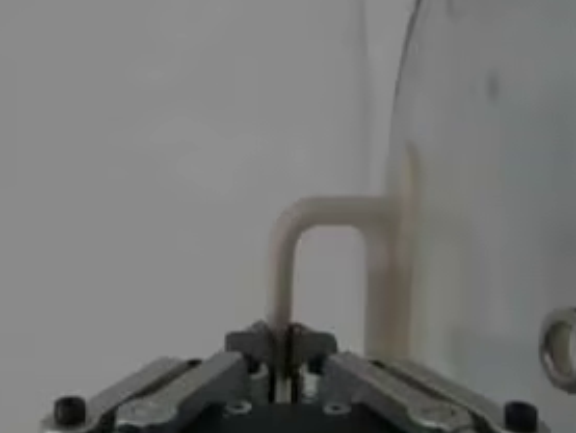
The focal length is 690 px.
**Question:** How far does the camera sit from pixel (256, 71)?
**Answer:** 55.3 centimetres

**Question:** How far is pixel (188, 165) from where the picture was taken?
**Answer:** 56.0 centimetres

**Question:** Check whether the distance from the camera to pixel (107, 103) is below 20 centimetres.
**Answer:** no

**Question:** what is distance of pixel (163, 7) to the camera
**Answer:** 54.1 centimetres

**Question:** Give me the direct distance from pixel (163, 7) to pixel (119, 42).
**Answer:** 4.6 centimetres

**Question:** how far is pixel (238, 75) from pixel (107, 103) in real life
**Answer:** 11.0 centimetres

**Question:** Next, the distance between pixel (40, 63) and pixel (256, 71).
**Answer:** 17.6 centimetres

